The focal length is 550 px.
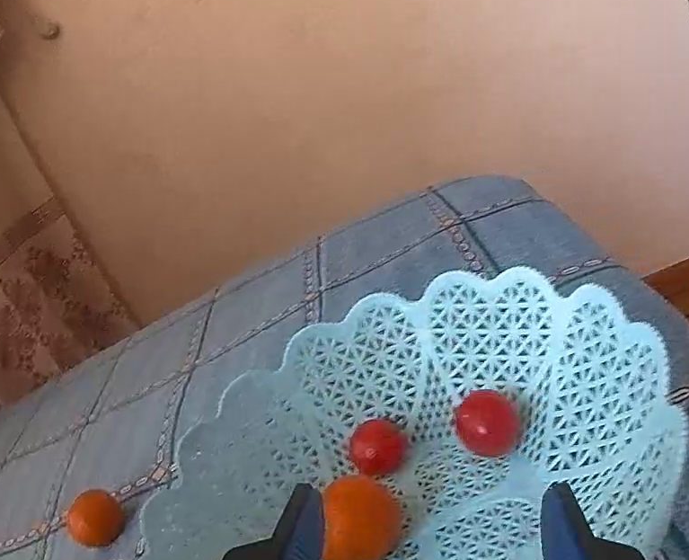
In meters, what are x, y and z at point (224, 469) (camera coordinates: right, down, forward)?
(-0.060, 0.088, 0.250)

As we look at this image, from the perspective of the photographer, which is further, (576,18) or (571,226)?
(576,18)

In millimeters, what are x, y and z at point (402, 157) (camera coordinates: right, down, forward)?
(120, -266, 1178)

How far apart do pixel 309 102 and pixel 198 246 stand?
0.41m

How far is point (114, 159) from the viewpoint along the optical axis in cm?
115.7

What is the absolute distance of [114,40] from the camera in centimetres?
104.7

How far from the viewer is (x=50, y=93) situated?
1.08 m

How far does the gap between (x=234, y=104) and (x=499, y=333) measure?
3.318 ft

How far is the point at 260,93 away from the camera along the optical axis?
1.11 metres

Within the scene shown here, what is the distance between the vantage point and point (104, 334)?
125.5 cm

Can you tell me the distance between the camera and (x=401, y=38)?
3.510 ft

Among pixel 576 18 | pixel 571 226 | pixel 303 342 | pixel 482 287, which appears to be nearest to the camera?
pixel 482 287

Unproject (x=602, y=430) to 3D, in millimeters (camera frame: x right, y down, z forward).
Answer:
(94, 54, 182)

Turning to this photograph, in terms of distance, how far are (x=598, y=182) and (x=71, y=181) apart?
1.23 m

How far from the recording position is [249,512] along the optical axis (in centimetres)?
23.9

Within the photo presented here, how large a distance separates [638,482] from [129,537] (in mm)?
298

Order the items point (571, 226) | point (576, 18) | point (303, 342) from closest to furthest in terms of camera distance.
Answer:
1. point (303, 342)
2. point (571, 226)
3. point (576, 18)

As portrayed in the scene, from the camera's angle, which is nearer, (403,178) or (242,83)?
(242,83)

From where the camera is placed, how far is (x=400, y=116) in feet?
3.74

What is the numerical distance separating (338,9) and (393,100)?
0.755 ft

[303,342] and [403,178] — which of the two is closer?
[303,342]

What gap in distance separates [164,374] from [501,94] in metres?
0.94

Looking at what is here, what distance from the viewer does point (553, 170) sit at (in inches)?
46.76
